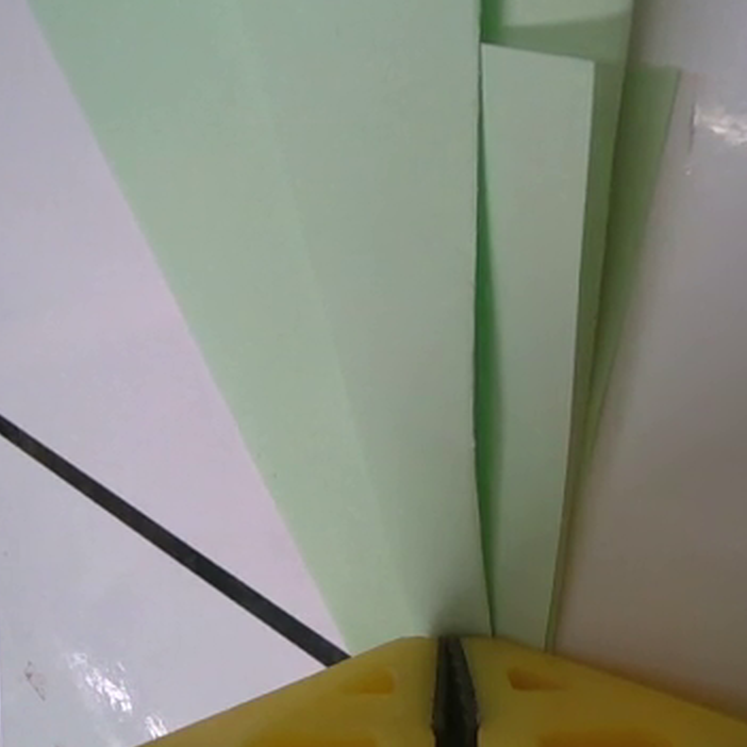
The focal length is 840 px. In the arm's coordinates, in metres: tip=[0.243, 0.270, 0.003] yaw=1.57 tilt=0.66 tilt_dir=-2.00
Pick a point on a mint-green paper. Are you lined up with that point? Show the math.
Mint-green paper: pixel (318, 235)
Going straight down, the gripper lands at: (463, 678)
Error right in the image ≈ -0.014 m
Error up in the image ≈ 0.049 m
Image right, in the arm's axes = (cos(yaw), sin(yaw)) = (cos(1.57), sin(1.57)) = (0.001, 1.000)
Image up, in the arm's axes = (-sin(yaw), cos(yaw)) = (-1.000, 0.001)
Move = error right × image right + error up × image up = -0.014 × (0.001, 1.000) + 0.049 × (-1.000, 0.001) = (-0.049, -0.014) m
Target = tip + move = (0.243, 0.270) + (-0.049, -0.014) = (0.194, 0.256) m
Length of the move = √((-0.049)² + (-0.014)²) = 0.051 m
Lined up (within 0.02 m)? 0.051 ≥ 0.02, so no
